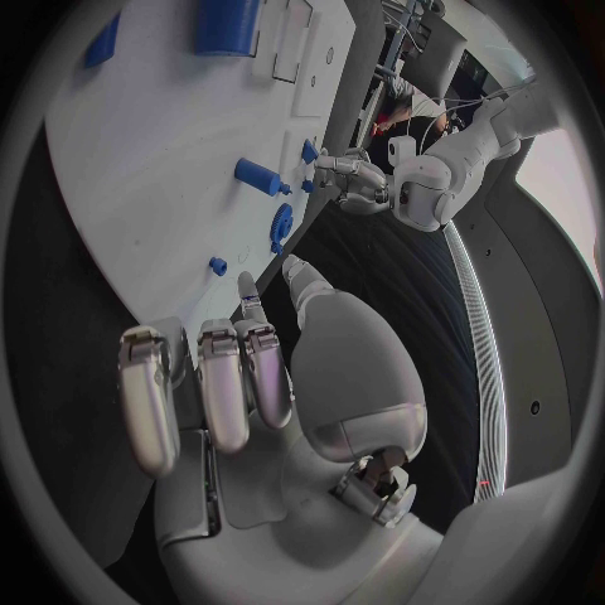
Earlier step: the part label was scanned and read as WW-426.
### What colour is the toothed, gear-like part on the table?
Blue

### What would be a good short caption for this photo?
Robot hands at a white table

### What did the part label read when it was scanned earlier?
The part label read WW-426.

### Estimate how far from the lens the surface at <338, 117> is. Answer in a sentence.
The distance between the lens and the surface at <338, 117> is 0.329 m.

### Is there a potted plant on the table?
No, there is no potted plant on the table.

